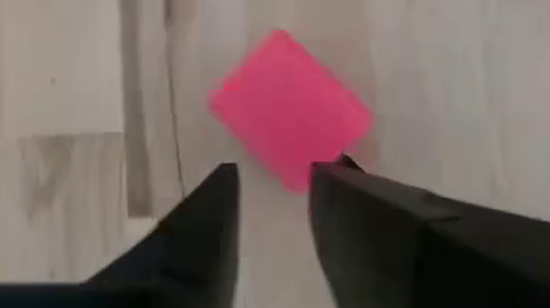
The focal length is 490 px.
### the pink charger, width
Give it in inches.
about 1.4 inches

